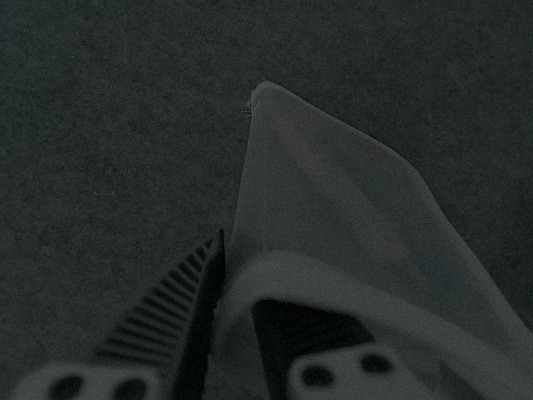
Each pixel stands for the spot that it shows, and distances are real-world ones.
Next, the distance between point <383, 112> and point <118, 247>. 210 millimetres
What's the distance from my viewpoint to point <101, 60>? 253 millimetres
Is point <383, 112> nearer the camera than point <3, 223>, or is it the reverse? point <3, 223>
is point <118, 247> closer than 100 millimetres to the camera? no
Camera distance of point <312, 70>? 274 millimetres
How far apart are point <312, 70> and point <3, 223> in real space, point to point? 231 millimetres
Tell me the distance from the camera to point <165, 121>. 257 millimetres
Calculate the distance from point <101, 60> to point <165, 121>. 57 millimetres
